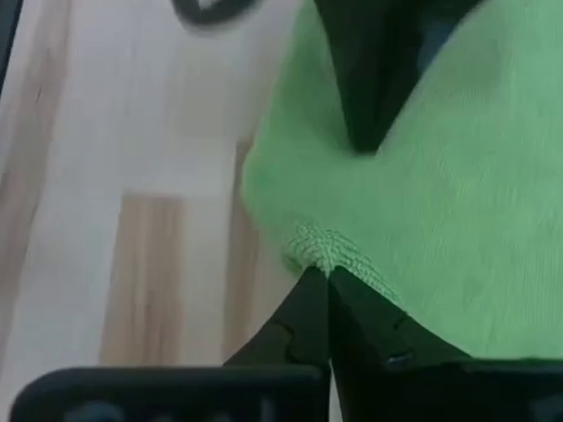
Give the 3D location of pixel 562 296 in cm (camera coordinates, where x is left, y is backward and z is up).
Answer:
(-11.4, -16.1, -3.5)

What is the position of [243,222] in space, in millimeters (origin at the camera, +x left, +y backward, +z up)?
(15, -159, -4)

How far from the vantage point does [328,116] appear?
168 millimetres

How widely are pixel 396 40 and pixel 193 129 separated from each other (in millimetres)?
85

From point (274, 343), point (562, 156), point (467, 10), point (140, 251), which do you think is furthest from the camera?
point (562, 156)

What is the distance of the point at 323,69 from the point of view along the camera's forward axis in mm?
173

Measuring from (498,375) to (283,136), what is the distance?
0.139m

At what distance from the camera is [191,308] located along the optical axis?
0.149 metres

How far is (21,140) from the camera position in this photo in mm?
158

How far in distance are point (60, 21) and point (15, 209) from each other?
0.085 metres

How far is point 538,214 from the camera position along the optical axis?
0.169 metres

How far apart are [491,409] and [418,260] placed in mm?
129

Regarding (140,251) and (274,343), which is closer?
(274,343)

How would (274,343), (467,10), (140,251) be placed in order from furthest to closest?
(140,251), (467,10), (274,343)

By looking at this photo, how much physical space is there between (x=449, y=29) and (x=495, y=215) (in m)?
0.080

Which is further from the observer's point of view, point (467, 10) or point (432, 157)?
point (432, 157)

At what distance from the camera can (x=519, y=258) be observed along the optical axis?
163mm

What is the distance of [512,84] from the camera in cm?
18.2

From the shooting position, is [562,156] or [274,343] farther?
[562,156]

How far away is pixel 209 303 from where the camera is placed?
15.0cm

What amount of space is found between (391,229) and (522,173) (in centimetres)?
6.6

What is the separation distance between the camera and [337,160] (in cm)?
16.5

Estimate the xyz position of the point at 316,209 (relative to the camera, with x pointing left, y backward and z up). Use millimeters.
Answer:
(-14, -159, 0)
